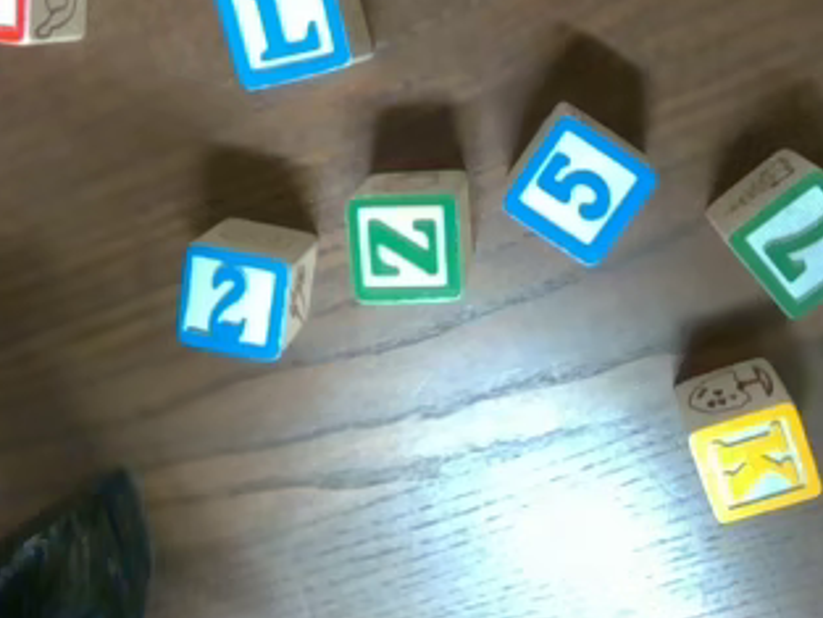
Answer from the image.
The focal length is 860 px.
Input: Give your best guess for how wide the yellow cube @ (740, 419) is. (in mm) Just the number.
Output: 30
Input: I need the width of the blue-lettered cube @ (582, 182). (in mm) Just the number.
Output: 32
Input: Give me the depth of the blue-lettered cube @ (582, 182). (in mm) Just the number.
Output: 219
